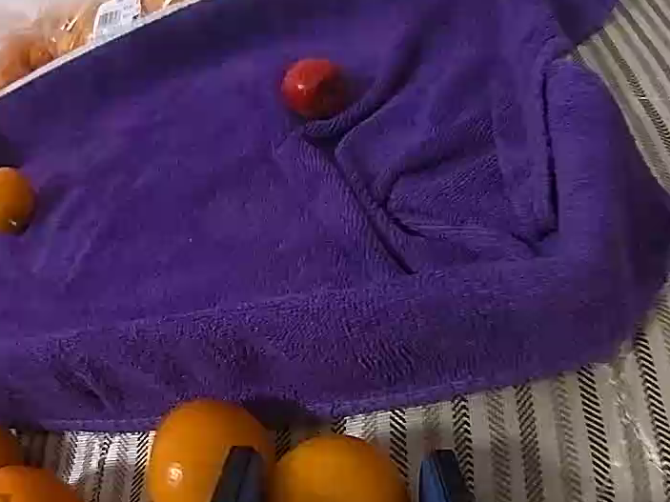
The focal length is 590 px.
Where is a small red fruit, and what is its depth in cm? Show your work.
Position in the image: (315, 91)
Opposite edges: (282, 98), (343, 80)
Size in the image = sqrt((343 - 282)^2 + (98 - 80)^2) = 64 px
Real size ≈ 2.4 cm
Distance from the camera = focal length * real size / size in the image = 590 * 2.4 / 64 = 22.1 cm
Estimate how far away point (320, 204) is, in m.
0.184
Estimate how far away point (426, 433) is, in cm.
14.0
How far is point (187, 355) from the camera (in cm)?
13.9
